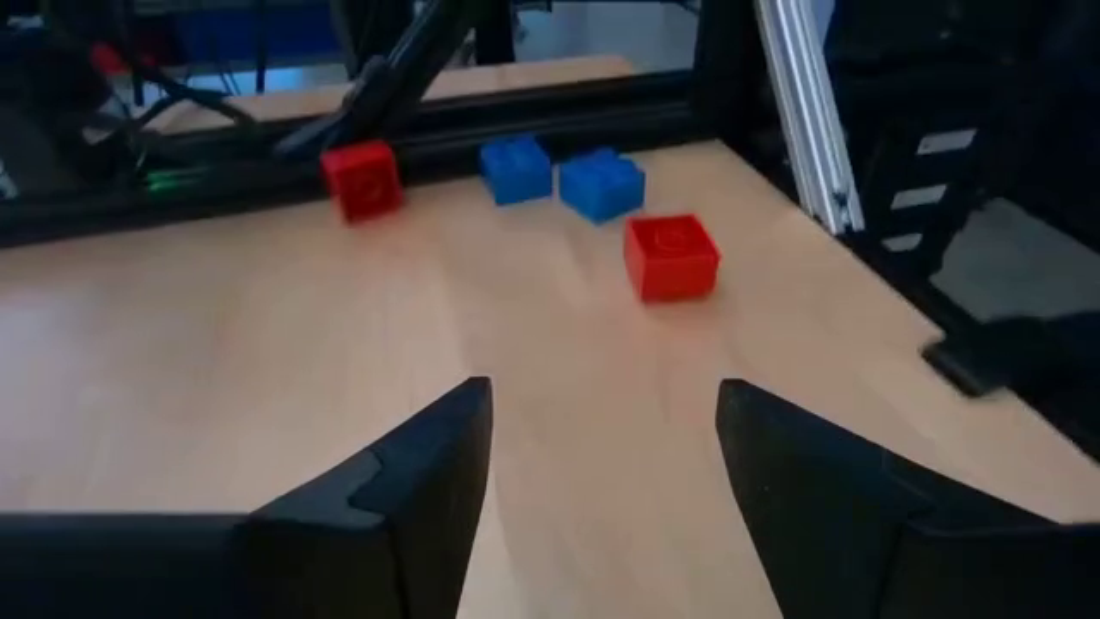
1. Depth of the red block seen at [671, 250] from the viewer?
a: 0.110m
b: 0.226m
b
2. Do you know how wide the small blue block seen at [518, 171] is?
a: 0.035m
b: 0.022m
a
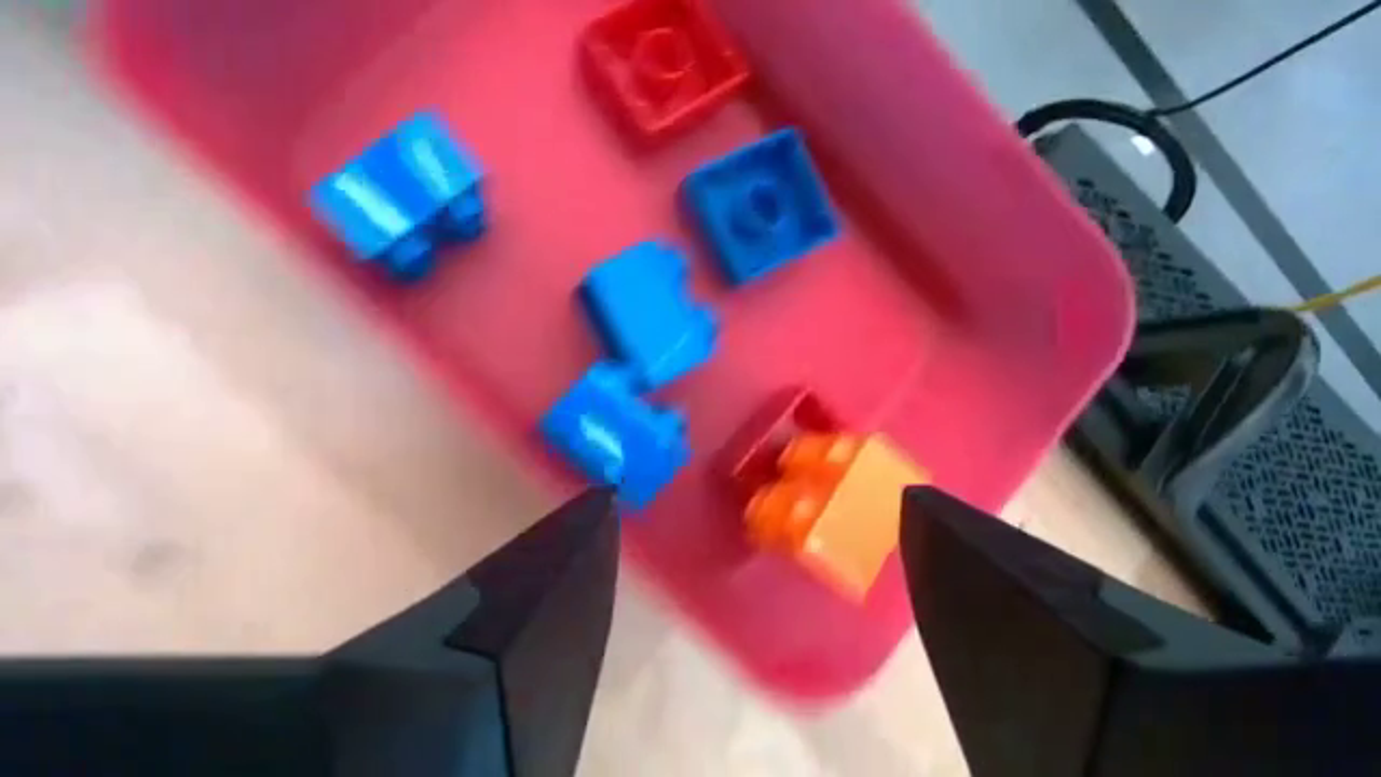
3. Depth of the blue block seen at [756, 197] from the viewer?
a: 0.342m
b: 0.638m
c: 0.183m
c
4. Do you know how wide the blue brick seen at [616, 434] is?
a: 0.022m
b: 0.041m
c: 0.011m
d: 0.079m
a
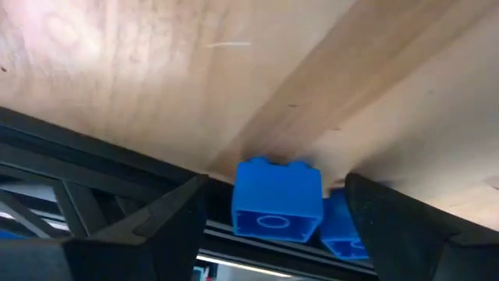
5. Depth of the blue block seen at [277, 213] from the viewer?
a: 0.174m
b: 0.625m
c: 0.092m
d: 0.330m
c
